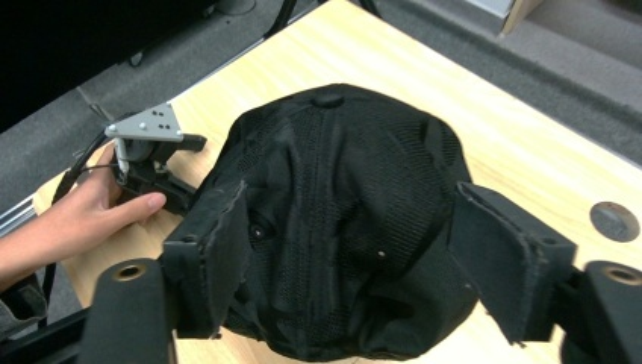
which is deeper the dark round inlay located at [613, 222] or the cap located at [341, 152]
The dark round inlay

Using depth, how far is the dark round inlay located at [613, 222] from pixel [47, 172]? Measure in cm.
Approx. 163.8 cm

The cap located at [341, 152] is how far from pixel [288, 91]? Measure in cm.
Approx. 39.4 cm

